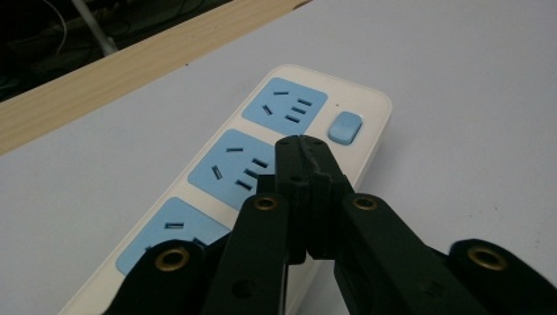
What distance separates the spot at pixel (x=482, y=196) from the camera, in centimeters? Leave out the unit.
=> 14.3
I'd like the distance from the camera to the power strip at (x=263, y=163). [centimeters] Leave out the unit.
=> 12.9
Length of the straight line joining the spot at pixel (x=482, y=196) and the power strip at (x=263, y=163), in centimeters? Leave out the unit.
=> 11.2
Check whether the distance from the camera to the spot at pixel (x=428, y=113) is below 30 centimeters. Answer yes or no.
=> Yes
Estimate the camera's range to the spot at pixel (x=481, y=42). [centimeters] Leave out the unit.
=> 21.1
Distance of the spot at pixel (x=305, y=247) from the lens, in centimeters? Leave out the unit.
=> 8.2
